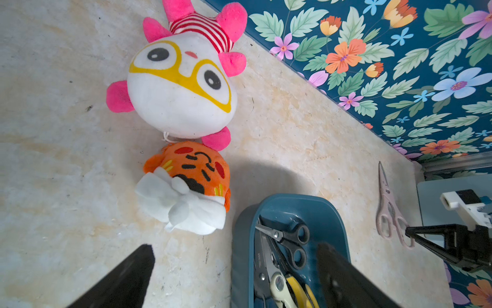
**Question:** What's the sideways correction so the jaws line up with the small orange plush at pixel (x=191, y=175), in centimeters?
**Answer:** Close to 4.6 centimeters to the left.

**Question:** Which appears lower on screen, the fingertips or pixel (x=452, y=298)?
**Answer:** Pixel (x=452, y=298) is lower in the image.

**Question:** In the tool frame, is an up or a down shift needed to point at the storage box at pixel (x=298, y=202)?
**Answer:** It's down.

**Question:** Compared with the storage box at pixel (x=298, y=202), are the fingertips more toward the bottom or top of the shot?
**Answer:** The fingertips are nearer the bottom of the shot than the storage box at pixel (x=298, y=202).

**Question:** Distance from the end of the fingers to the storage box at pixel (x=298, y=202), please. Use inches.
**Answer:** Estimated at 6.7 inches.

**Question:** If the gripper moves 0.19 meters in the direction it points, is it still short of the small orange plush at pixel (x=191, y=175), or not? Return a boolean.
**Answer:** False

